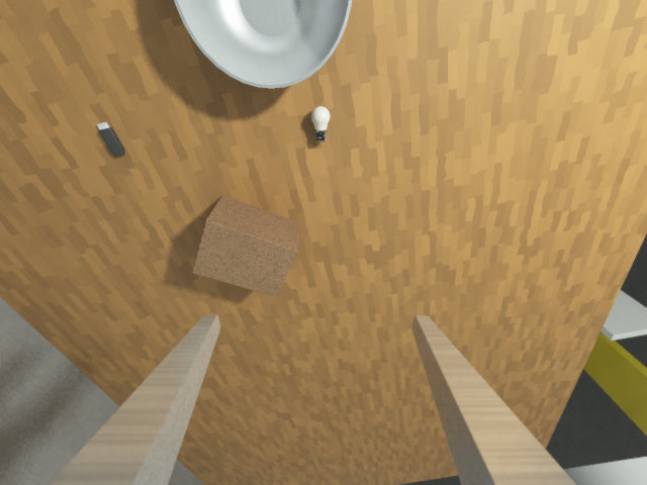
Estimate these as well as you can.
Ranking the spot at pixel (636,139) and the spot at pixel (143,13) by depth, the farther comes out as the spot at pixel (636,139).
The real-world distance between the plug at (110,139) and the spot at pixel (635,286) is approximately 267 centimetres.
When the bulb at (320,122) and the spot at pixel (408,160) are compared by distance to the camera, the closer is the bulb at (320,122).
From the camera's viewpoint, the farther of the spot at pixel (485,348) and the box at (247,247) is the spot at pixel (485,348).
